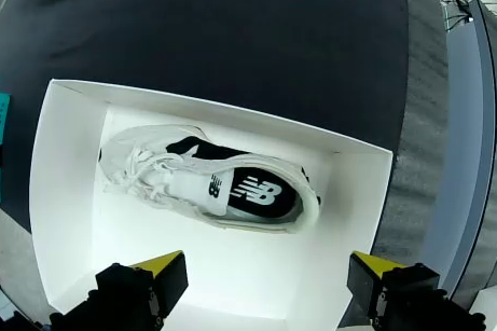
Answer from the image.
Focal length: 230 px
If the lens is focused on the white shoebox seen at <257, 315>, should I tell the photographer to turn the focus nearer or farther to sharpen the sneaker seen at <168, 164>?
Nearer
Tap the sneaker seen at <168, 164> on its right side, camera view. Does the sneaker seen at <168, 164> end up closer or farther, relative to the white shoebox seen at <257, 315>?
Farther
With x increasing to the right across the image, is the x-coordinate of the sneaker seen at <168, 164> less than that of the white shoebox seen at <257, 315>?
Yes
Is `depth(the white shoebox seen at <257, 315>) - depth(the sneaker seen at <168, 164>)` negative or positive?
Positive
